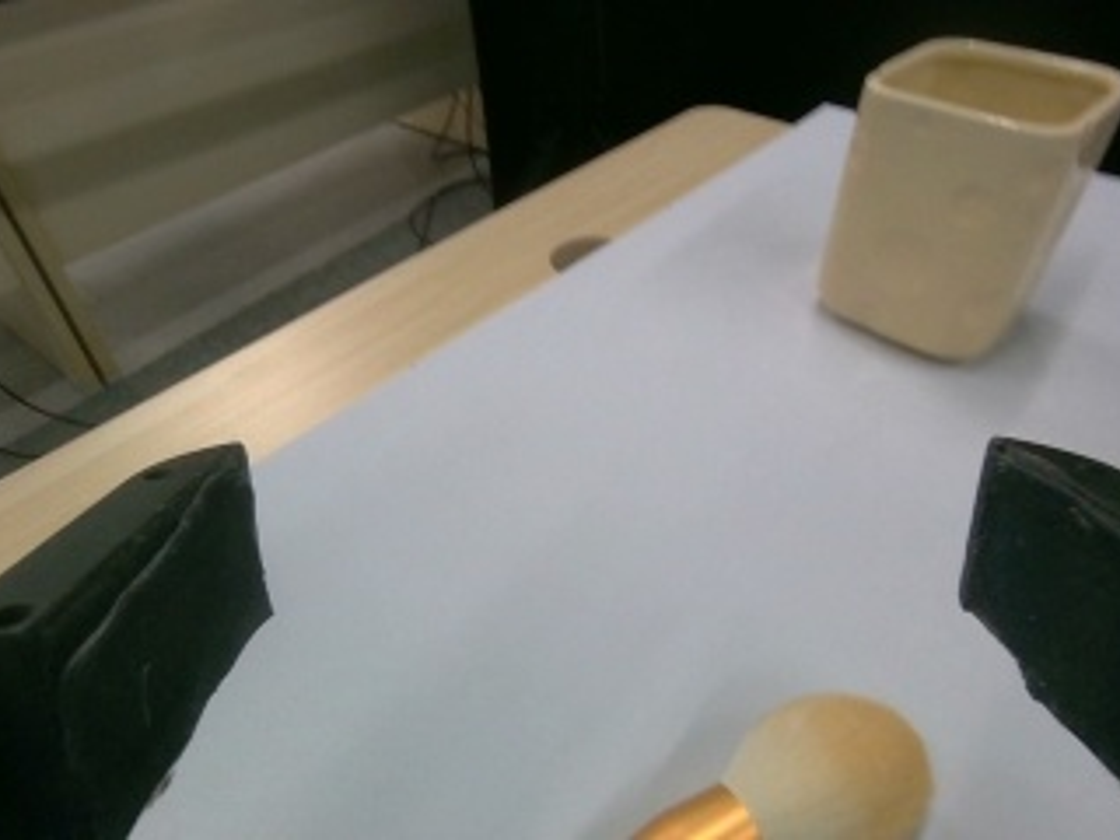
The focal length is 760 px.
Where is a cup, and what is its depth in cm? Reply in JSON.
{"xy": [985, 120], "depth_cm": 27.0}
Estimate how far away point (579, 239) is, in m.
0.466
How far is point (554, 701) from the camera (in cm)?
23.1
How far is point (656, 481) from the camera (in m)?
0.295
